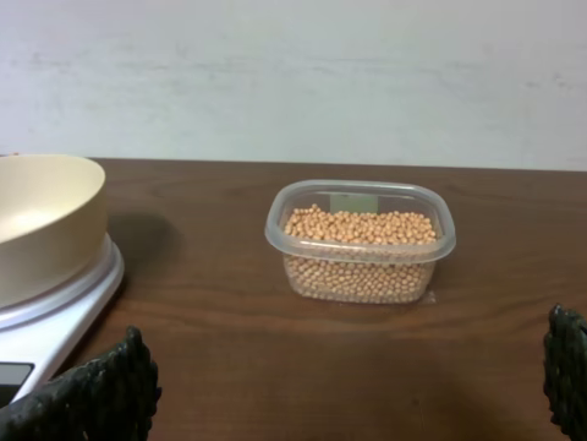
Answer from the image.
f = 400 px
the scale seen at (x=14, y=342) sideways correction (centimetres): left 23.2
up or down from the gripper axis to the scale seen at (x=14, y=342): down
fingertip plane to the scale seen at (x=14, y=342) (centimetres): 14.5
